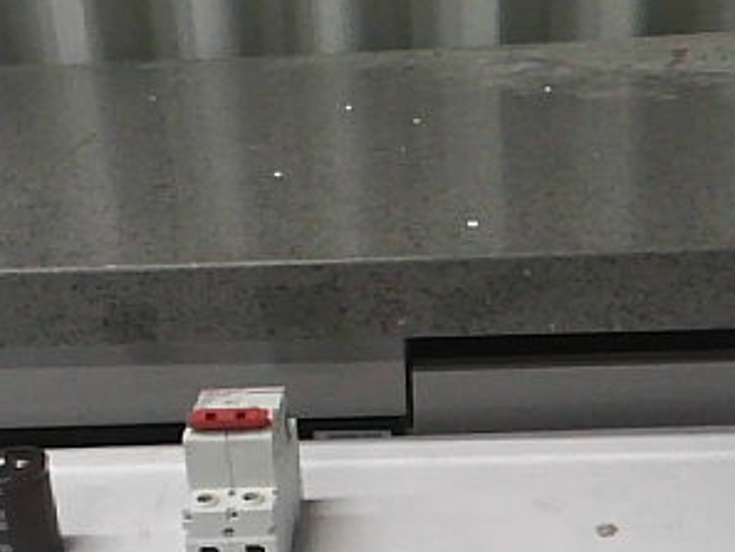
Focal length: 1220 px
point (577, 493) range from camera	0.526 m
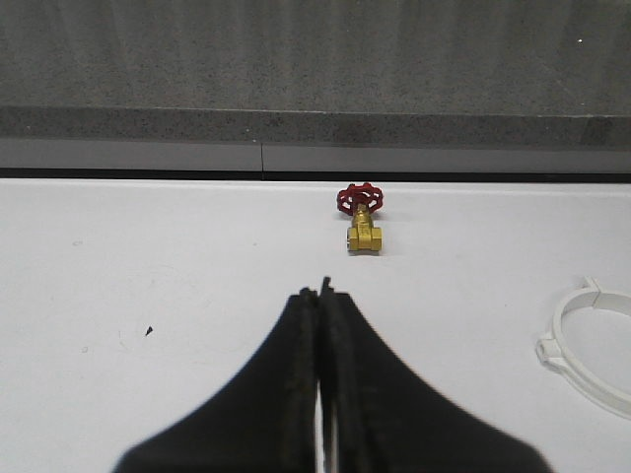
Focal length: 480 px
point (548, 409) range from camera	0.374 m
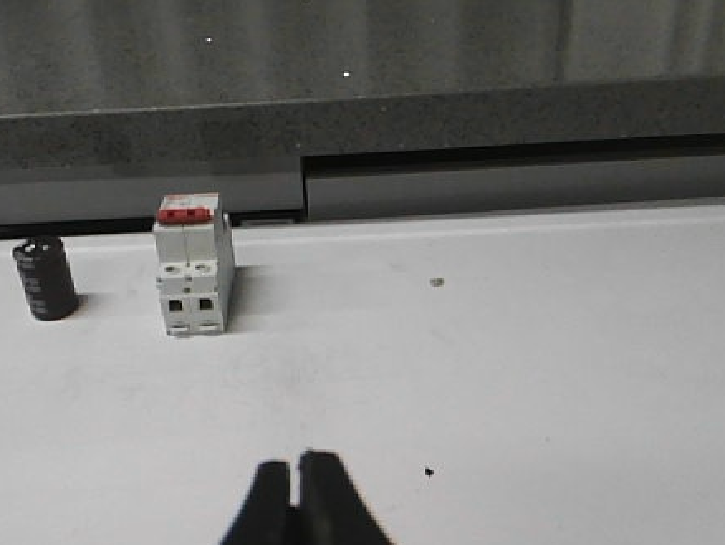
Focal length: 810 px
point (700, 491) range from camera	0.363 m
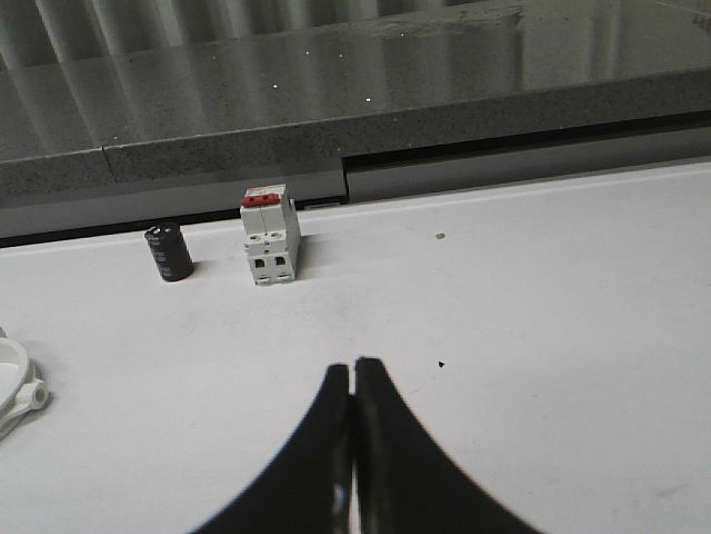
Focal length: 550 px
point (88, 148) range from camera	0.534 m
